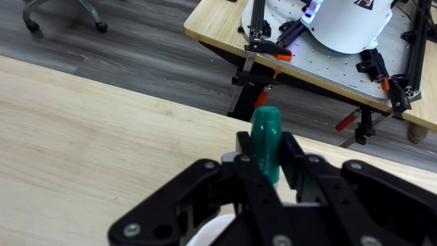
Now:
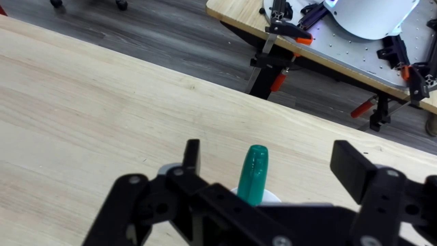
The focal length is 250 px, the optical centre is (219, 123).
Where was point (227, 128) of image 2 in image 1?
[208, 155]
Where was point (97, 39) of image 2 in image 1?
[76, 62]
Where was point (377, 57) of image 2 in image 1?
[357, 70]
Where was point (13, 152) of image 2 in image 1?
out of view
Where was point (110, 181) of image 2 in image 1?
[74, 226]
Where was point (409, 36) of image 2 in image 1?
[386, 48]
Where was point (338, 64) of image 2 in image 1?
[320, 79]
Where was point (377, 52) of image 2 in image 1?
[356, 65]
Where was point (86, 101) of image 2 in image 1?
[49, 135]
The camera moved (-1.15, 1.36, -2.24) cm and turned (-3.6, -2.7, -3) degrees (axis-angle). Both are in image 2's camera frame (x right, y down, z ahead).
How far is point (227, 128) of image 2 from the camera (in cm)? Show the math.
Match in image 1: (208, 155)
Lens distortion: small
With the camera's turn undone = (208, 155) rotated by (3.6, 2.7, 3) degrees = (219, 139)
Shift in y = 139 − 128 = 11 px
Pixels from centre = 139 − 123 = 16 px
Depth = (focal length × move down − pixels from centre × move ahead) ÷ shift = (250 × 1.36 − 16 × (-2.24)) ÷ 11 = (340 − (-35.84)) ÷ 11 = 375.84 ÷ 11 = 34.2 cm
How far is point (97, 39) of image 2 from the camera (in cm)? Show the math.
Match in image 1: (76, 62)
Lens distortion: small
With the camera's turn undone = (76, 62) rotated by (3.6, 2.7, 3) degrees = (93, 40)
Shift in x = 93 − 97 = -4 px, too small to triangulate
Depth by eye ≈ 149.1 cm
